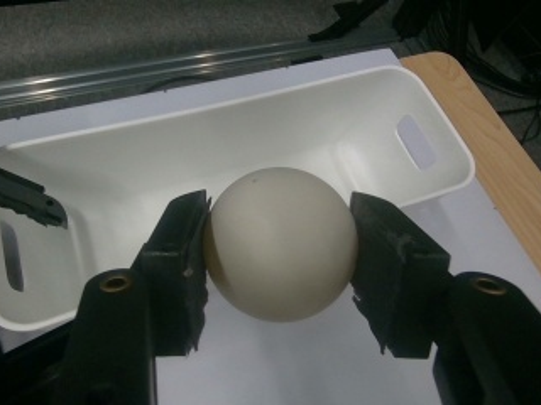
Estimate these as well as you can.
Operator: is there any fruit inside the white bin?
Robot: no, there's no fruit in the bin.
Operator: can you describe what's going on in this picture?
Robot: a black two-fingered gripper is holding a smooth off-white ball in front of a long white plastic bin. the bin sits on a pale surface with a wood-coloured edge on the right, and part of another dark tool or gripper pokes in from the left. there's grey flooring, a metal rail and some dark cables in the background.
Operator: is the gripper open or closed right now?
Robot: closed around a ball
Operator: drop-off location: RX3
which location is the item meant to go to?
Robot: it's meant to go to RX3.
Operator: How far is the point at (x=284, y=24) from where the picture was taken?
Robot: 1347 mm
